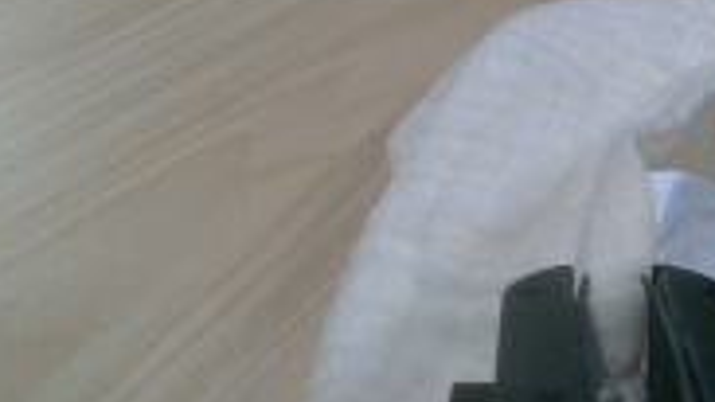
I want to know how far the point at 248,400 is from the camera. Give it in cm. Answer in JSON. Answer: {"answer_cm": 18.3}
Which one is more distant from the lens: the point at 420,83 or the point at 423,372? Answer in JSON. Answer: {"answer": "point at 420,83"}
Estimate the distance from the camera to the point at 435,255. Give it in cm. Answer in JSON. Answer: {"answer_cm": 16.2}
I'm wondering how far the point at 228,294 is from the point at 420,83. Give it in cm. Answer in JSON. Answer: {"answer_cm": 9.5}
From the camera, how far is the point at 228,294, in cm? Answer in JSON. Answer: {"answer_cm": 20.2}
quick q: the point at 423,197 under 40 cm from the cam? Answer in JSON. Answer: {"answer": true}
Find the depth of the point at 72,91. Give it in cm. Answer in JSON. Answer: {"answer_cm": 25.0}
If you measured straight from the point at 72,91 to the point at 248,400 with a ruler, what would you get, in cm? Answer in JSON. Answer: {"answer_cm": 11.0}
